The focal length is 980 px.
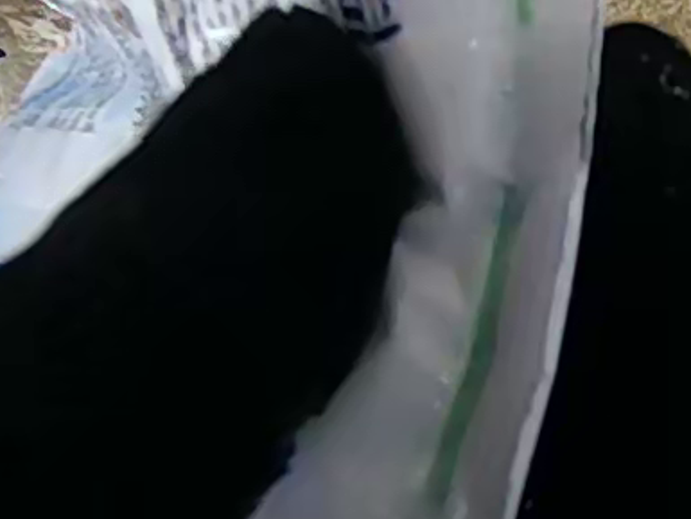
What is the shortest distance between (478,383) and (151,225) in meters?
0.031

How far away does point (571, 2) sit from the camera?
0.082m

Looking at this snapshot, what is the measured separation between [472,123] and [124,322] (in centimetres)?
3.4

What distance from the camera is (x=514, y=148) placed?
8.4 centimetres

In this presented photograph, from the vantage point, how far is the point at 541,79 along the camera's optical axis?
83 mm

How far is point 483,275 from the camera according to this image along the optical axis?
0.085 m

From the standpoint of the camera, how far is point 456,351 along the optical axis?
3.39 inches

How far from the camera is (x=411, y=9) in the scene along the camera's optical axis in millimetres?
89

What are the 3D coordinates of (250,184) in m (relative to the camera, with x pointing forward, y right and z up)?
(0.075, -0.006, 0.006)

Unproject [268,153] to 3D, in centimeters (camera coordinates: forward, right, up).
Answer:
(7.7, -0.5, 0.8)

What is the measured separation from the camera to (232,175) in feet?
0.246

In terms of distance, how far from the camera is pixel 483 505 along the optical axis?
87mm

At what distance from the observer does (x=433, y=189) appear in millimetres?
87

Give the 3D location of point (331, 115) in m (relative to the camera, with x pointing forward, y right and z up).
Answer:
(0.080, -0.001, 0.012)
